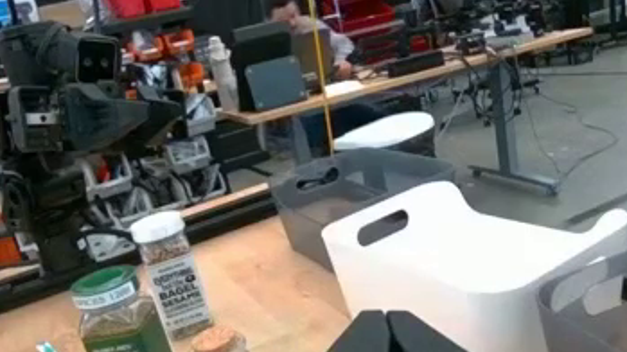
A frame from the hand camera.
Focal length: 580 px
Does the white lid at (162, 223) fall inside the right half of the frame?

no

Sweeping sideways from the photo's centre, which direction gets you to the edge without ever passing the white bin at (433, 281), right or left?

left

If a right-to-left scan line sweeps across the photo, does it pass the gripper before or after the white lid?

before

